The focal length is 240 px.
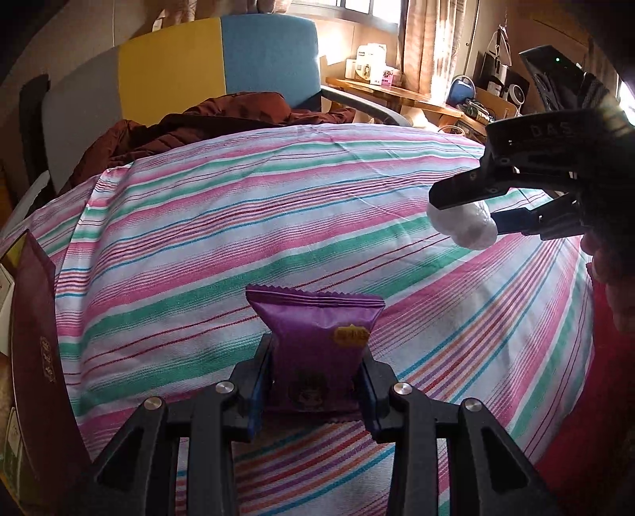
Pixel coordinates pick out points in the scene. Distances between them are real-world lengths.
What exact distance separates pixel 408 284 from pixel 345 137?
0.284 m

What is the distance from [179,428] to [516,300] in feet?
0.800

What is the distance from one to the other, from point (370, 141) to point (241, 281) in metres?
0.320

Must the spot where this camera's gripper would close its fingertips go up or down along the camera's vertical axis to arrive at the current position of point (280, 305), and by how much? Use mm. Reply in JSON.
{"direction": "up", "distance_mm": 25}

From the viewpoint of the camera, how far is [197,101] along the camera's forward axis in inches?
23.78

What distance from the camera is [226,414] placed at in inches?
2.62

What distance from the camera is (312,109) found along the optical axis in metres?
0.807

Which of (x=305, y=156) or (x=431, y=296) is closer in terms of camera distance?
(x=431, y=296)

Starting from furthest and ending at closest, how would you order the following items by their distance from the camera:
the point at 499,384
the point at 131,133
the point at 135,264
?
the point at 131,133 > the point at 135,264 > the point at 499,384

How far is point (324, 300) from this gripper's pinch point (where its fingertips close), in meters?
0.051

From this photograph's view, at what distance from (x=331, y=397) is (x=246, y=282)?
0.296 ft

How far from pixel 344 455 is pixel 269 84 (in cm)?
99.0

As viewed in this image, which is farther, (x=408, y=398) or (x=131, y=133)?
(x=131, y=133)

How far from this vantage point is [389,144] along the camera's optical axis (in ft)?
1.124

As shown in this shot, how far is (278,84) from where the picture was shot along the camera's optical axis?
686 mm

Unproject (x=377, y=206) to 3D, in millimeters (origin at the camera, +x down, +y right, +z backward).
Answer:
(-67, 62, -220)

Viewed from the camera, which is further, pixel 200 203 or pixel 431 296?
pixel 200 203

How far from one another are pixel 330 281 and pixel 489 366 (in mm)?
123

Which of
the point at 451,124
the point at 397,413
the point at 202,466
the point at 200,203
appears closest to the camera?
the point at 202,466

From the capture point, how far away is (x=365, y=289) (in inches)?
6.15

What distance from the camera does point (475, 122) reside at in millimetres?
1104

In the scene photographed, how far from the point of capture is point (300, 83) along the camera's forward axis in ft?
2.350

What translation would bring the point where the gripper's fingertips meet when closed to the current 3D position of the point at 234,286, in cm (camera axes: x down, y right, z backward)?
(-2.9, -4.8, -1.8)

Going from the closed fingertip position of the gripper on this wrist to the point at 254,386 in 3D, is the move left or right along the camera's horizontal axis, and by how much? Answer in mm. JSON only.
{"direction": "left", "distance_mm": 20}

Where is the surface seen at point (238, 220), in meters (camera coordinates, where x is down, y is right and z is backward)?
(-0.046, -0.060, -0.187)

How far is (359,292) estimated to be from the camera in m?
0.156

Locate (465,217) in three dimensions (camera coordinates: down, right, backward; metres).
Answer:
(-0.040, 0.101, -0.135)
